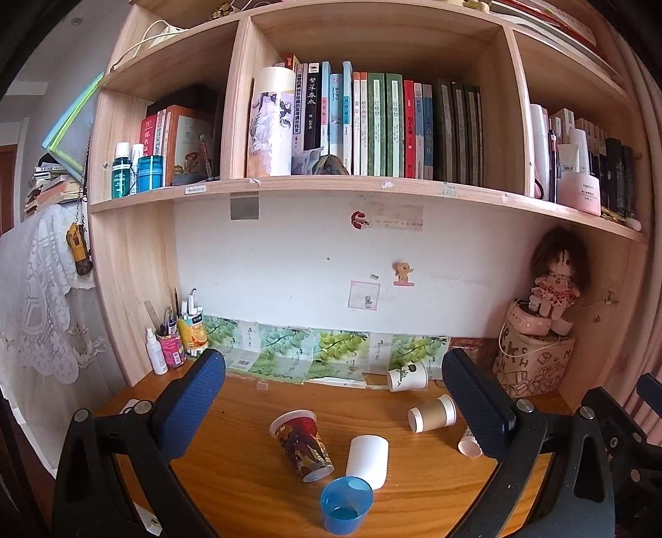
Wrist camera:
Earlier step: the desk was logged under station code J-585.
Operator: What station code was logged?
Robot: The station code logged was J-585.
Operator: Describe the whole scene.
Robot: Several cups, some standing and some on their sides, are on a wooden desk between dark gripper jaws. Above it, a wooden shelf holds books and bottles. A doll sits on the right, and white lace fabric hangs on the left.
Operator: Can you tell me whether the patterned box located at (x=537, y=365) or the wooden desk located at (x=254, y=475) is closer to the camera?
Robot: The wooden desk
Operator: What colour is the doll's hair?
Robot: Dark brown.
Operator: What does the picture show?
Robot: A wooden desk with several cups on it, below a shelf of books, seen from a gripper's camera.
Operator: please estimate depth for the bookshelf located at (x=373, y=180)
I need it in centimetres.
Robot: 27.5 centimeters
